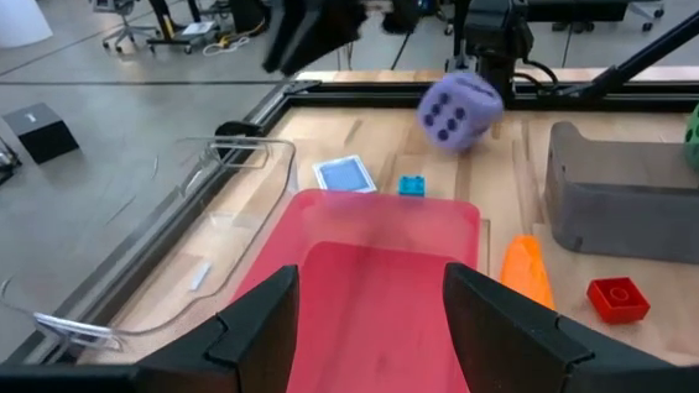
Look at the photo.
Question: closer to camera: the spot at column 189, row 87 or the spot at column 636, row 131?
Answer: That's the spot at column 636, row 131.

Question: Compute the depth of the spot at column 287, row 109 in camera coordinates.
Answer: Looks like 29.5 inches.

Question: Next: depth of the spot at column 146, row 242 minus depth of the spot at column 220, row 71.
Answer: Something like -123.3 inches.

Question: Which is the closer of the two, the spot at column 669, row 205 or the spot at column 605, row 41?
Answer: I'd say the spot at column 669, row 205.

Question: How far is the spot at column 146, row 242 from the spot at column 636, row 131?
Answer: Best guess: 26.0 inches.

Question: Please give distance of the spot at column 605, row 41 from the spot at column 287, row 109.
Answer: About 131.4 inches apart.

